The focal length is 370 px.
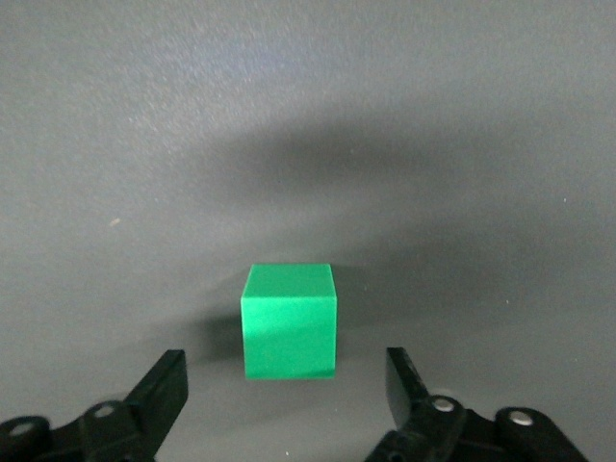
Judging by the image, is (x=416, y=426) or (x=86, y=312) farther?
(x=86, y=312)

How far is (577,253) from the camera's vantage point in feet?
0.548

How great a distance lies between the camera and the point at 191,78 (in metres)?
0.143

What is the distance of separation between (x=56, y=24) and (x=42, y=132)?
0.040 meters

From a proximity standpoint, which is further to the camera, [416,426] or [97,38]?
[97,38]

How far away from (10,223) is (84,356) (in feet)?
0.222

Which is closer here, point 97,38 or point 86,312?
point 97,38

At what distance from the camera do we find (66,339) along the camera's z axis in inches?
6.75

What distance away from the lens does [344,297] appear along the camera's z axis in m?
0.170

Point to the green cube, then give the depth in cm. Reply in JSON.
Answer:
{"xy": [290, 321], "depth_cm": 13.6}

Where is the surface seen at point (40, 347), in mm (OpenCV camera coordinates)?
(-126, 53, 172)

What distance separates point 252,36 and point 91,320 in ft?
0.465

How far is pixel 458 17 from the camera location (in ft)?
0.459

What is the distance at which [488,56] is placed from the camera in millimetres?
144

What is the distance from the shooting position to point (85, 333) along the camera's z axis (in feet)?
0.561

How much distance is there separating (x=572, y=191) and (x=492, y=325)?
0.228 feet

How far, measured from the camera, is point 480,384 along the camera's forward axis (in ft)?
0.605

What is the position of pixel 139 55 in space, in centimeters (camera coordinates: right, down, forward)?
(-6.5, -6.8, 14.0)
